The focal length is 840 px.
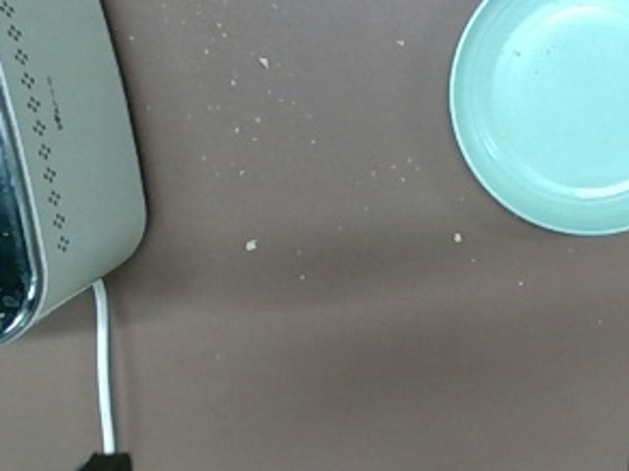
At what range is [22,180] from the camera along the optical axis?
0.460 m

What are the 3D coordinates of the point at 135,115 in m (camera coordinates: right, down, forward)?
(-0.126, -0.087, 0.618)

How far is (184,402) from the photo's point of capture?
668mm

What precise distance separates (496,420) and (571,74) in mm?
265

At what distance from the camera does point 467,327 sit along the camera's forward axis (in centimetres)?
62.0

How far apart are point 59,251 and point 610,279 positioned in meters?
0.371

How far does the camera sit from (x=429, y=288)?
2.025ft

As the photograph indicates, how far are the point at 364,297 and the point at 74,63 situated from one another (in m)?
0.256

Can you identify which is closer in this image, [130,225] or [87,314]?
[130,225]

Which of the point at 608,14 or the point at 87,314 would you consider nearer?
the point at 608,14

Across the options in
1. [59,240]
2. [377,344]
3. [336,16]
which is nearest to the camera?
[59,240]

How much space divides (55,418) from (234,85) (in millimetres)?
293

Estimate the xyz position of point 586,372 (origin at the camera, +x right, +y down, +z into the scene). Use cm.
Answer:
(20.3, 10.3, 61.4)

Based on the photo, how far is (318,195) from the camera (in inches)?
24.14

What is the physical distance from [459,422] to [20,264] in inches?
13.33

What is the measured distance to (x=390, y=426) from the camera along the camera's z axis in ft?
2.125

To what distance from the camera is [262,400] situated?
658mm

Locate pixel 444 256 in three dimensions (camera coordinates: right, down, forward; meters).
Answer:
(0.095, 0.015, 0.610)

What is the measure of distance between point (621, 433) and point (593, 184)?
19.4 centimetres

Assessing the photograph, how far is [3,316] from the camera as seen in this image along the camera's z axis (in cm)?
47.1

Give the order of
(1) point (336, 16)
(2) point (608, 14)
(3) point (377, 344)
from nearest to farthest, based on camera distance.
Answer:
1. (2) point (608, 14)
2. (1) point (336, 16)
3. (3) point (377, 344)

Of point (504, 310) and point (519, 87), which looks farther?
point (504, 310)

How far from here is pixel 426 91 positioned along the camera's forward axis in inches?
22.96
